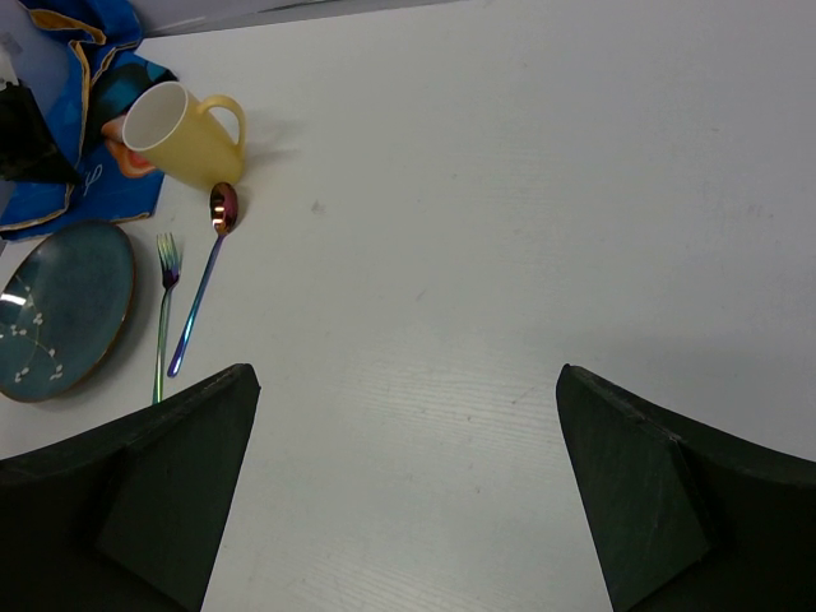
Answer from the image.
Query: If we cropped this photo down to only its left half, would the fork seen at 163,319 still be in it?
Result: Yes.
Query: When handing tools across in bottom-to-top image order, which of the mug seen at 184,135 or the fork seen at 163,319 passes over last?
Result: The mug.
